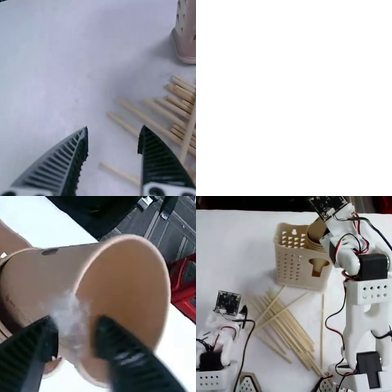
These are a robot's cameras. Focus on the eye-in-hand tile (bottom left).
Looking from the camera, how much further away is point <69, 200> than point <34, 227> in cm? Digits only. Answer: 41.1
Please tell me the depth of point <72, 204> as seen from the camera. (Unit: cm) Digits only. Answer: 84.1
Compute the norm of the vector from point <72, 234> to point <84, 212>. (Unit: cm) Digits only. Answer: 41.2
